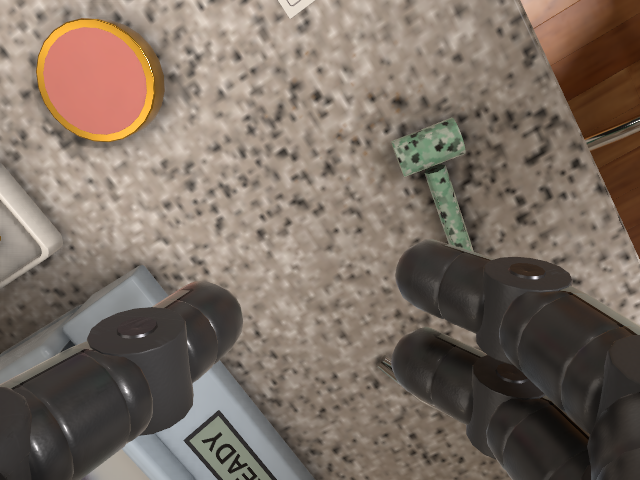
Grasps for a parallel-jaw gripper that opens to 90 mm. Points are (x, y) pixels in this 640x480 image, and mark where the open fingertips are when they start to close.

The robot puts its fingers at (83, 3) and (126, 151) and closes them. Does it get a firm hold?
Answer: Yes

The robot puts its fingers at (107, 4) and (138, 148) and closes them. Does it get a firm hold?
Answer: Yes

